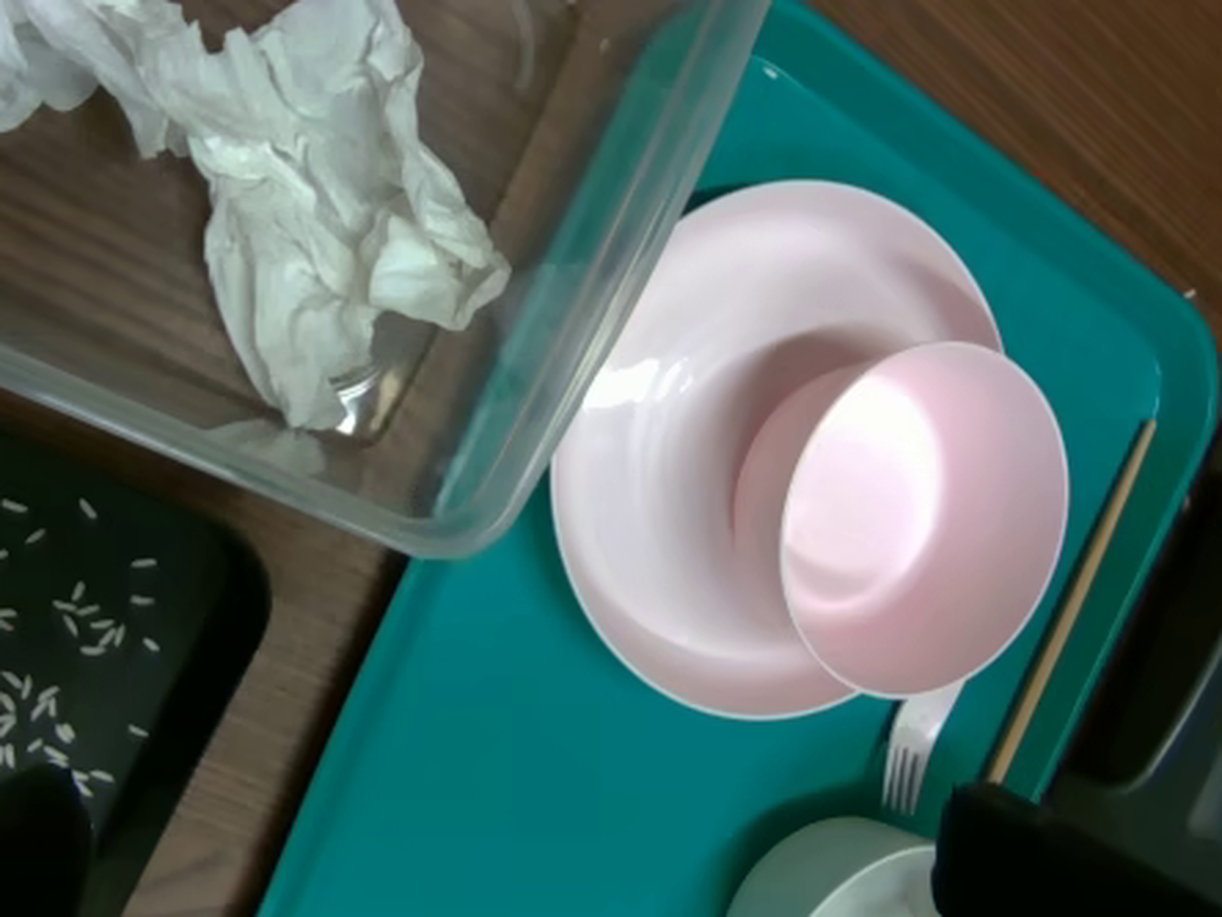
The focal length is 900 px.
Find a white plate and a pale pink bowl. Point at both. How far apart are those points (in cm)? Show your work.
White plate: at (807, 279), depth ~ 31.7 cm
Pale pink bowl: at (906, 464), depth ~ 34.2 cm
Offset in the image plane ~ 7.9 cm
Depth offset = 34.2 - 31.7 = 2.5 cm
Straight-line distance = sqrt(offset in the image plane**2 + depth offset**2) = sqrt(7.9**2 + 2.5**2) = 8.3 cm
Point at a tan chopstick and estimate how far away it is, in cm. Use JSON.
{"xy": [1138, 452], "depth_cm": 38.7}
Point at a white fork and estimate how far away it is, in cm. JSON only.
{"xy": [912, 731], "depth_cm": 36.4}
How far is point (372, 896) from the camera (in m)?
0.31
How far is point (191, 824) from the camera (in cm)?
28.4
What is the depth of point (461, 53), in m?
0.27
